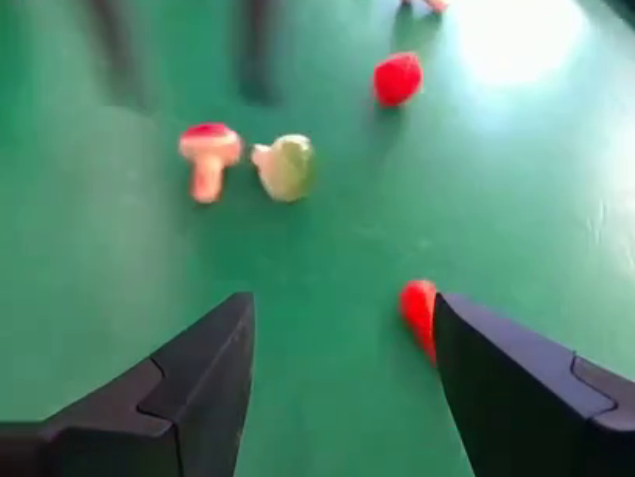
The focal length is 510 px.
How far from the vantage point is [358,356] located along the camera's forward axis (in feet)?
0.643

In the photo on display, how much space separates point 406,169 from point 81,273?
16.0 cm

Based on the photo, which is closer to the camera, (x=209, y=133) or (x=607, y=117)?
(x=209, y=133)

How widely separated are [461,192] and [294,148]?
3.48 inches

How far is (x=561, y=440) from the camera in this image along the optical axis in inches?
2.55

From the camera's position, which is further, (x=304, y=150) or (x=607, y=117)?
(x=607, y=117)

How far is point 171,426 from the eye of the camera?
57 millimetres

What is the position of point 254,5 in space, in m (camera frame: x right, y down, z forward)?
(-0.042, -0.155, 0.336)

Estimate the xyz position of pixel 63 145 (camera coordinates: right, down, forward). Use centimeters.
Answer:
(-12.3, -4.5, 24.2)

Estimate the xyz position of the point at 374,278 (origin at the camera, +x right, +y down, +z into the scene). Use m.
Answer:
(0.024, 0.017, 0.218)

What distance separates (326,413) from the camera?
0.181 m

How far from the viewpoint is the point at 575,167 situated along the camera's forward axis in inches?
10.83

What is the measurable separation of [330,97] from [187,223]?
117mm

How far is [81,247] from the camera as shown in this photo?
0.210 m

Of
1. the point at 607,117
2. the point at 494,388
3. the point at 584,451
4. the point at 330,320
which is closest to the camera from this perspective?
the point at 584,451

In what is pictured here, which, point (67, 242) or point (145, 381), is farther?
point (67, 242)

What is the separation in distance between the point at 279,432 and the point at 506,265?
125 mm

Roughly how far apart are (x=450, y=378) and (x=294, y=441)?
94mm

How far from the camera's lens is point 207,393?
2.75 inches

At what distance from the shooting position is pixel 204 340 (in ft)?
0.264

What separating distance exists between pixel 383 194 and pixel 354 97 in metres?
0.073

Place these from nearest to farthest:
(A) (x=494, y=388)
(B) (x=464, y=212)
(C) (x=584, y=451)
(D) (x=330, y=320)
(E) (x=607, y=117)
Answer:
(C) (x=584, y=451), (A) (x=494, y=388), (D) (x=330, y=320), (B) (x=464, y=212), (E) (x=607, y=117)

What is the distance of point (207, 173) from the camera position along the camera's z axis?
226 millimetres
